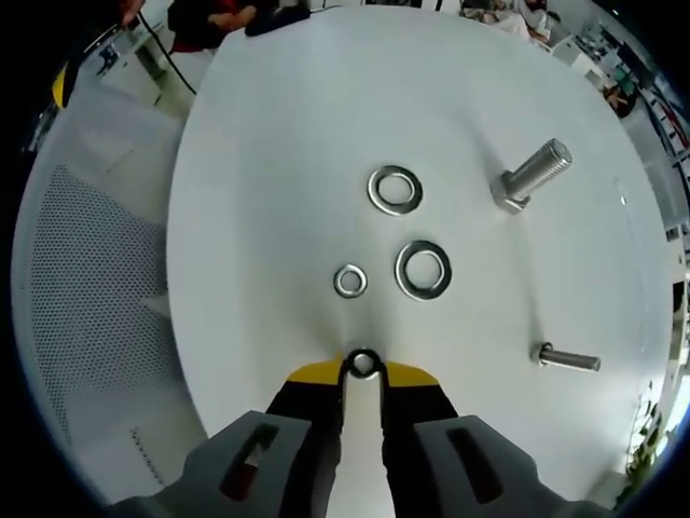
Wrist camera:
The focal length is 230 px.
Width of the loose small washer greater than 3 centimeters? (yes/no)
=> no
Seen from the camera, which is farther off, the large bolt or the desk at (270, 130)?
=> the desk
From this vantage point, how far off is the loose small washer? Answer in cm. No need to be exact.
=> roughly 13 centimeters
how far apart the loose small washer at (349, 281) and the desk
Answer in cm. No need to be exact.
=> roughly 13 centimeters
